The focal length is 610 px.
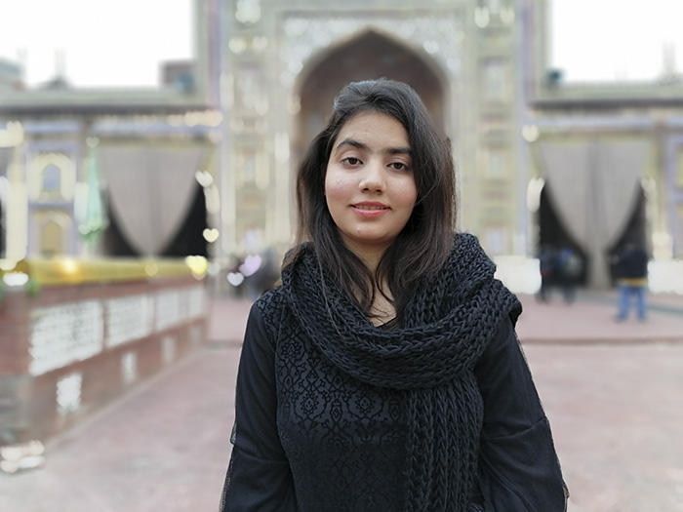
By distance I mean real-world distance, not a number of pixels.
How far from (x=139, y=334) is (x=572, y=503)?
385cm

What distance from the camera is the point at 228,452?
340cm

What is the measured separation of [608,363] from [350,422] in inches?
235

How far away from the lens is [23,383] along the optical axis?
3293mm

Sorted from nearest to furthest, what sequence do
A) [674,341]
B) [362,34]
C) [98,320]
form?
1. [98,320]
2. [674,341]
3. [362,34]

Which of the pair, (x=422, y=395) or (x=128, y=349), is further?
(x=128, y=349)

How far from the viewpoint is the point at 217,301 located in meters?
13.7

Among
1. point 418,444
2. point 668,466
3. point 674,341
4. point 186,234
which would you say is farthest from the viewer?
point 186,234

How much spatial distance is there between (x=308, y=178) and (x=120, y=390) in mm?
4157

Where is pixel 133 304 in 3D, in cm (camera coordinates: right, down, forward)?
(-180, 42, 524)

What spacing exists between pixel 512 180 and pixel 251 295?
685 centimetres

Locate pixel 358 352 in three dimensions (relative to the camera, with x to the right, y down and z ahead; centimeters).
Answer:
(3, 14, 91)

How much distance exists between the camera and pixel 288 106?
14.7m

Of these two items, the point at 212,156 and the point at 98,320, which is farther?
the point at 212,156

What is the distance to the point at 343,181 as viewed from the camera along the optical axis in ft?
3.21

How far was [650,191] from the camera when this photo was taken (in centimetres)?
1502

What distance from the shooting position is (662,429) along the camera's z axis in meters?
3.81

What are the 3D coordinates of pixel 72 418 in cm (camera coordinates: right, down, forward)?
(-171, 104, 387)

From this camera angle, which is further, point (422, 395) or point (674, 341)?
point (674, 341)

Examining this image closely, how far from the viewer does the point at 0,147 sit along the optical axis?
1535 cm

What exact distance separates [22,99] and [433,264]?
16.9 metres

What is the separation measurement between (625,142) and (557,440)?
1314 centimetres

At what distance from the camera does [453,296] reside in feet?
3.21
